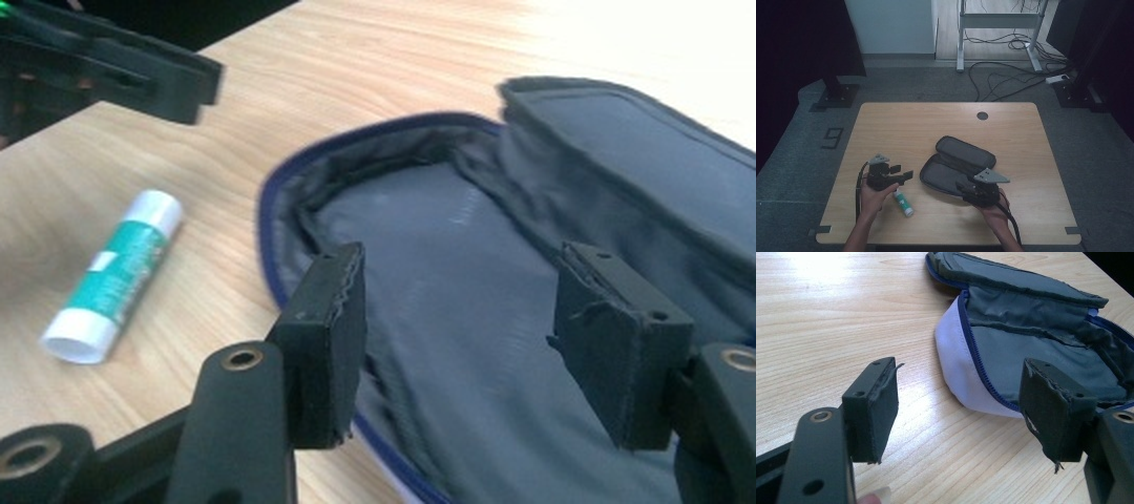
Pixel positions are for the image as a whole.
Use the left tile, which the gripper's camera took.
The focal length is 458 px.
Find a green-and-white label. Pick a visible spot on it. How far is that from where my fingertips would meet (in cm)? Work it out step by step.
Where the fingertips would meet: pixel (459, 278), depth ≈ 11.2 cm
Green-and-white label: pixel (118, 271), depth ≈ 22.0 cm
Ahead = object depth − fingertip depth = 22.0 − 11.2 = 10.8 cm
Right of the fingertips ≈ -15.6 cm
Down from the fingertips ≈ 0.3 cm
Total distance = √(ahead² + right² + down²) = √(10.8² + (-15.6)² + 0.3²) = 19.0 cm
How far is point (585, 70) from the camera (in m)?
0.33
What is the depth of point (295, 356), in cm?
7.1
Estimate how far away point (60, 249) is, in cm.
27.2
